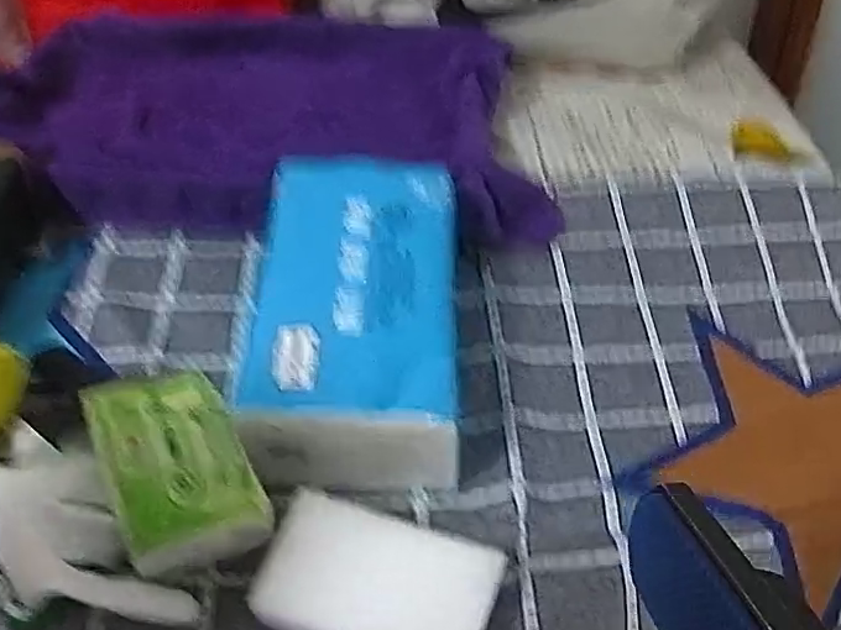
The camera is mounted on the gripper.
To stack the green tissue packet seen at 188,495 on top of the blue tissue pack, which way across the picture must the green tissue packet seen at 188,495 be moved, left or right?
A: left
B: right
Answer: B
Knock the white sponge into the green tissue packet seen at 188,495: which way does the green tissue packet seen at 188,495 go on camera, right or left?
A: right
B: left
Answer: B
